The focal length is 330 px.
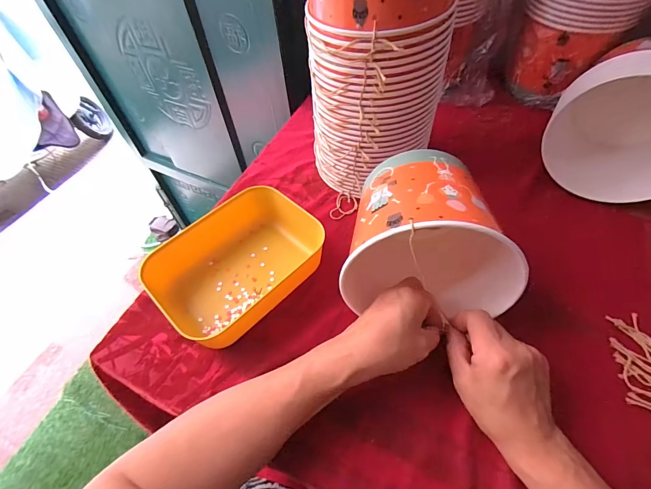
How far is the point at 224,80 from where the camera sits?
2.375ft

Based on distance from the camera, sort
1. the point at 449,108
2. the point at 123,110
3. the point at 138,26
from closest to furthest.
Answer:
the point at 449,108, the point at 138,26, the point at 123,110

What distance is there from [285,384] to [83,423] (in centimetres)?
120.5

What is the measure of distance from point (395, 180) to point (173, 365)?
0.31 m

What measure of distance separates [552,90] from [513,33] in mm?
117

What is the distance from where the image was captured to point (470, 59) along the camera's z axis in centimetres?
56.5

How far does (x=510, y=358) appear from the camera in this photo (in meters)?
0.27

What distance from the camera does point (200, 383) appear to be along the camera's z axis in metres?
0.35

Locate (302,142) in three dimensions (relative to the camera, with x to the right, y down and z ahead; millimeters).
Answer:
(-39, -177, 573)

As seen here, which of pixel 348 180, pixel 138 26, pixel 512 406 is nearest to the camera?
pixel 512 406

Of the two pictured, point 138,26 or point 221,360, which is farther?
point 138,26

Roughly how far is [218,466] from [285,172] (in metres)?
0.41

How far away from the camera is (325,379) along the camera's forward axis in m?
0.28

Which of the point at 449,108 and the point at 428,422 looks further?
the point at 449,108

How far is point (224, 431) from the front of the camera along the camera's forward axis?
266 mm

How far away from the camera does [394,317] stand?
293 mm

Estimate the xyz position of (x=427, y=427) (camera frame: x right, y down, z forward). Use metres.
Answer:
(0.096, 0.171, 0.310)

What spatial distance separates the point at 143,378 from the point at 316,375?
204 mm

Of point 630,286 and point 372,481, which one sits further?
point 630,286

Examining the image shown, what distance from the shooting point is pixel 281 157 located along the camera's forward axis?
561 millimetres

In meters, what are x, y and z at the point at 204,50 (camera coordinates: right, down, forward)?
(-0.251, -0.400, 0.683)

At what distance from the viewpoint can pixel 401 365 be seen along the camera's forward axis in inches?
11.51

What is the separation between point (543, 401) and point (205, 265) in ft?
1.26
